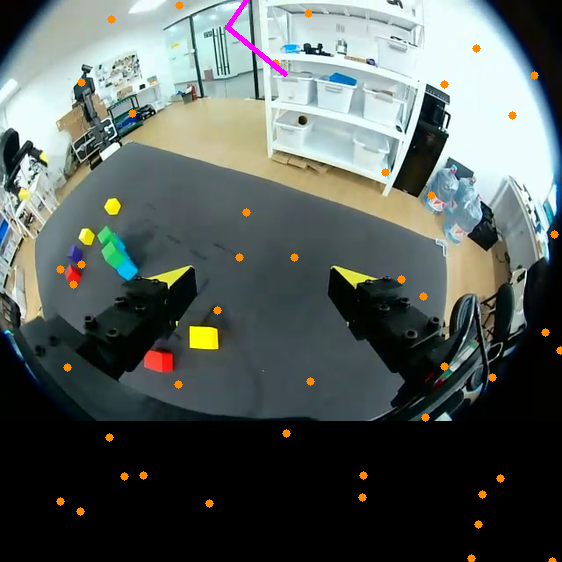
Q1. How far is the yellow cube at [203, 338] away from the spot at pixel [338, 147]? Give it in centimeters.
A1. ~171.0 centimetres

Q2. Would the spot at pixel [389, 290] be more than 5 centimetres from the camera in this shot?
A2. yes

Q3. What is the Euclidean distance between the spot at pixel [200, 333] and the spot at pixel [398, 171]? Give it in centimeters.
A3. It comes to 172.6 centimetres.

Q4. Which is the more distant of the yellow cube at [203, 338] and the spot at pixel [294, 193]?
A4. The spot at pixel [294, 193] is the more distant one.

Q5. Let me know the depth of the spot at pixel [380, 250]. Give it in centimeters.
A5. It's roughly 27.2 centimetres from the lens.

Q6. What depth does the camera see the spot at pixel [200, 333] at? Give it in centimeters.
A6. Close to 17.4 centimetres.

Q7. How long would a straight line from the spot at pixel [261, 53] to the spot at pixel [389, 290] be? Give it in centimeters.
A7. Close to 367.2 centimetres.

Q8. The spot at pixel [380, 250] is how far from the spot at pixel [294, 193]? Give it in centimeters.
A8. It's about 20.3 centimetres.

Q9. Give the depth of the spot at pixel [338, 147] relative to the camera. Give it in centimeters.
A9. 156.0 centimetres, roughly.

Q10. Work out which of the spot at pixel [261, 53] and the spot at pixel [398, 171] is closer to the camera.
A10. The spot at pixel [398, 171] is the nearer one.

